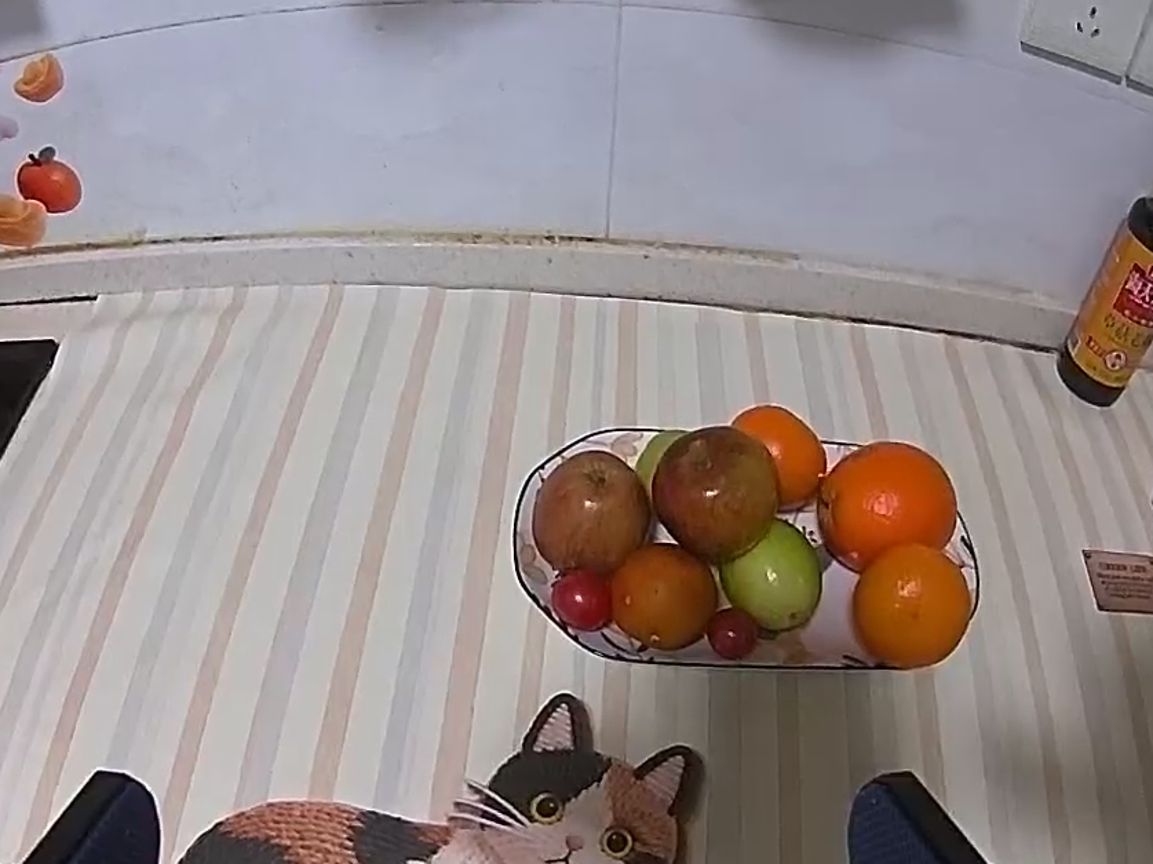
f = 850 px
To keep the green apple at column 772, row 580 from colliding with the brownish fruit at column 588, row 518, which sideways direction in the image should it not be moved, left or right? left
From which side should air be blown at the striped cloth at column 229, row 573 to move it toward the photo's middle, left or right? left
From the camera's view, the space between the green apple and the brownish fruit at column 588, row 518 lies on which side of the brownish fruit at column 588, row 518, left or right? right
